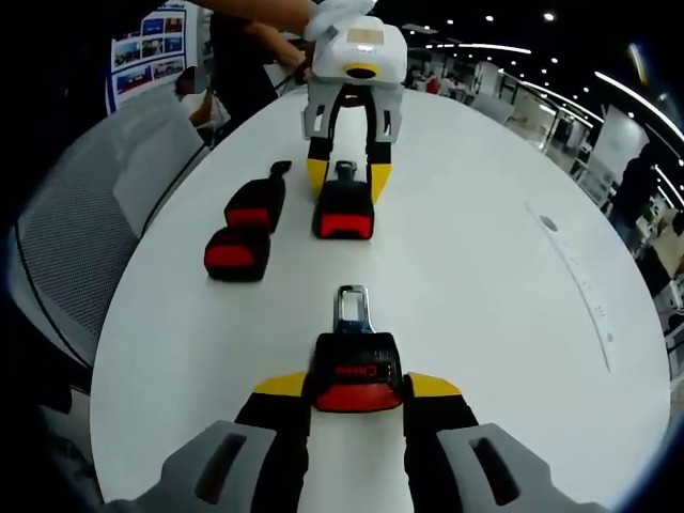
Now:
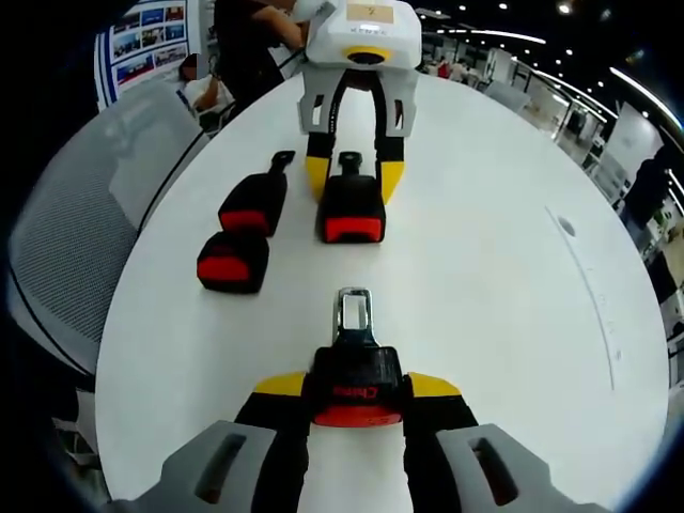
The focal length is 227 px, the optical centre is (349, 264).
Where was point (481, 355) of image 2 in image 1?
[470, 336]
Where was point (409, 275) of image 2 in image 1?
[399, 265]
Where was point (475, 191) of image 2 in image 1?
[460, 194]
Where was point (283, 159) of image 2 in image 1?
[282, 167]
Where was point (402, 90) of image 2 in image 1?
[390, 101]
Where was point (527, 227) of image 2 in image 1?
[511, 224]
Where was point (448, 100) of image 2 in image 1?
[437, 113]
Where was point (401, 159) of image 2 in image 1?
[388, 162]
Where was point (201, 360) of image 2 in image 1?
[203, 344]
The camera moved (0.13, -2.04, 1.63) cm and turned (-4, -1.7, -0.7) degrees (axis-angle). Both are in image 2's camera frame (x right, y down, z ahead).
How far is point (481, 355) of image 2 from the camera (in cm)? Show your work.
Same point in image 1: (470, 336)
Lens distortion: too large to triangulate
Depth by eye ≈ 13.8 cm
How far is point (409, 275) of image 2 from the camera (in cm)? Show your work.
Same point in image 1: (399, 265)
Lens distortion: small
Without the rotation = (399, 265) rotated by (4, 1.7, 0.7) degrees = (406, 250)
Shift in y = 250 − 275 = -25 px
Pixels from centre = 250 − 264 = -14 px
Depth = (focal length × move down − pixels from centre × move ahead) / shift = (227 × (-2.04) − (-14) × 1.63) / (-25) = (-463.08 − (-22.82)) / (-25) = -440.26 / (-25) = 17.6 cm
